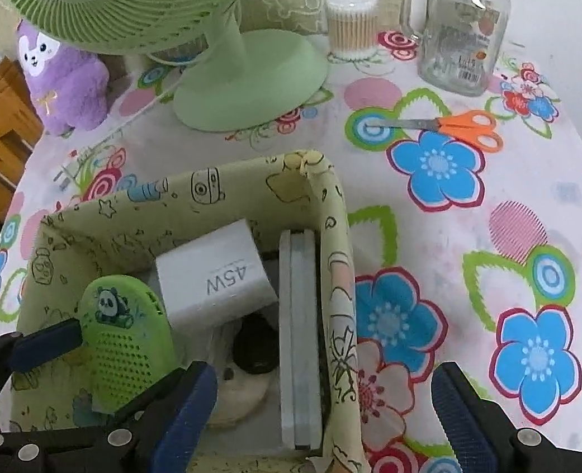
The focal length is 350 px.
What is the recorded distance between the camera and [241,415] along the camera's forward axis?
0.188m

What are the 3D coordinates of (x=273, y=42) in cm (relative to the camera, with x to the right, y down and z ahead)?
(-2.5, -22.5, 35.2)

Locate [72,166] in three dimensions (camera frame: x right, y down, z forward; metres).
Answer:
(-0.272, -0.094, 0.361)

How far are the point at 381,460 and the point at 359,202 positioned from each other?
18.6 centimetres

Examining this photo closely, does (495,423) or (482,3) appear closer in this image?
(495,423)

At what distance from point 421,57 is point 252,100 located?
0.582 feet

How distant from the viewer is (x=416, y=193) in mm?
256

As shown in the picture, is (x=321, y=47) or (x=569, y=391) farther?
(x=321, y=47)

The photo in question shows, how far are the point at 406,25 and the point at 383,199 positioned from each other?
202 mm

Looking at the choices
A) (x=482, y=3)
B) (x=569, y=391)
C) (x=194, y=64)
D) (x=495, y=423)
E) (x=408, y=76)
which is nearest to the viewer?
(x=495, y=423)

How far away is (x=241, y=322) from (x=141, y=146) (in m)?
0.250

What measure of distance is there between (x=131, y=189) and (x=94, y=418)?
6.35 inches

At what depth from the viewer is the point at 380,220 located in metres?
0.251

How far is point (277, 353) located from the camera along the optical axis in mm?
195

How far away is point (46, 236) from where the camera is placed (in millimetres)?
189

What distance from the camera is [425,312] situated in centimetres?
21.3

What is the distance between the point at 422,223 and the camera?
9.60 inches

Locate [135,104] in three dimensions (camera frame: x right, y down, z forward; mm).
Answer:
(-202, -174, 391)

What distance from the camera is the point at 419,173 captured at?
0.265 metres

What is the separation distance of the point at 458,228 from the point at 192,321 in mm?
195

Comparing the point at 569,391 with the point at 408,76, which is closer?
the point at 569,391

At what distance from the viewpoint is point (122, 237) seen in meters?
0.201

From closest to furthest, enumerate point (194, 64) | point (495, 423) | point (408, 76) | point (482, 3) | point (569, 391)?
1. point (495, 423)
2. point (569, 391)
3. point (482, 3)
4. point (408, 76)
5. point (194, 64)
